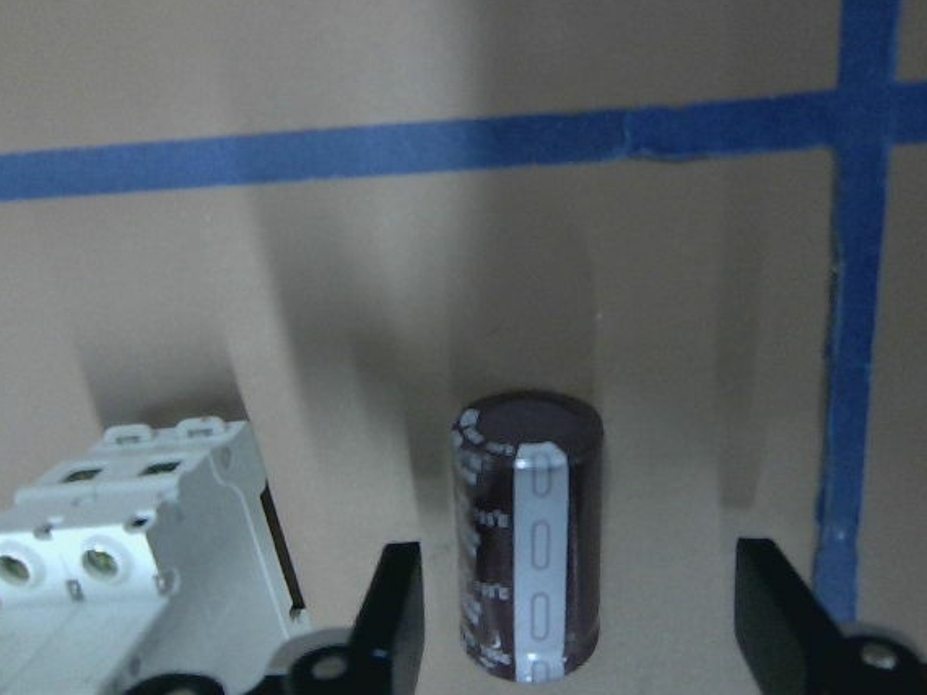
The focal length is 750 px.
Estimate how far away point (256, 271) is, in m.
0.157
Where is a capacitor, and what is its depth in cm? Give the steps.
Location: (529, 446)
Endpoints: (457, 537), (599, 537)
Apparent size = 599 - 457 = 142 px
Physical size ≈ 2.7 cm
Depth = focal length * physical size / apparent size = 750 * 2.7 / 142 = 14.3 cm
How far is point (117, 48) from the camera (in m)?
0.145
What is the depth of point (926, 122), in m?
0.136
